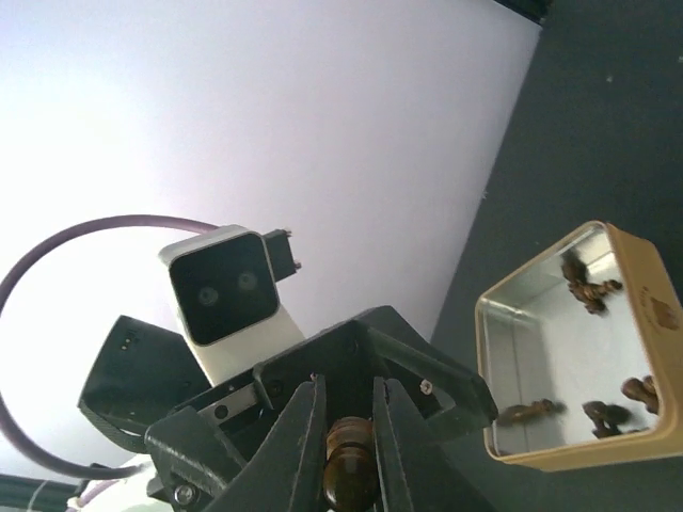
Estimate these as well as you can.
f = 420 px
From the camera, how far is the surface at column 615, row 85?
47.2 cm

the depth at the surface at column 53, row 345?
65.6 cm

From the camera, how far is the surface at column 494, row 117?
73.9 cm

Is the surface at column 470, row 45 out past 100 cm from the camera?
no

